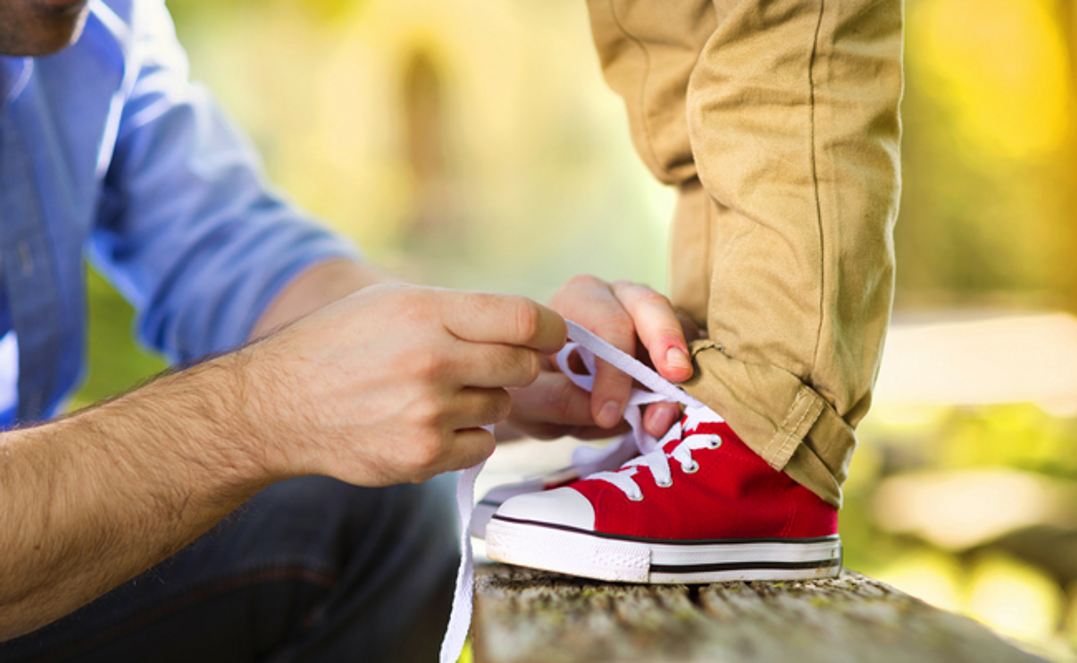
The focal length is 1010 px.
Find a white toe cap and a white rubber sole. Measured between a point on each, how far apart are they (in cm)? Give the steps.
White toe cap: pixel (552, 508), depth ≈ 45.7 cm
White rubber sole: pixel (658, 556), depth ≈ 46.0 cm
Gap across the image ≈ 5.3 cm
Depth gap = 46.0 - 45.7 = 0.3 cm
Straight-line distance = sqrt(gap across the image^2 + depth gap^2) = sqrt(5.3^2 + 0.3^2) = 5.3 cm
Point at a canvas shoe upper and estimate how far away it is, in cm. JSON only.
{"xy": [676, 516], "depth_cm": 47.0}
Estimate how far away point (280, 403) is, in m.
0.457
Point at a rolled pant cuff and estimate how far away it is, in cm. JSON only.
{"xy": [776, 418], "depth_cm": 48.0}
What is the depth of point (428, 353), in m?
0.437
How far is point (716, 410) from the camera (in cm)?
48.9
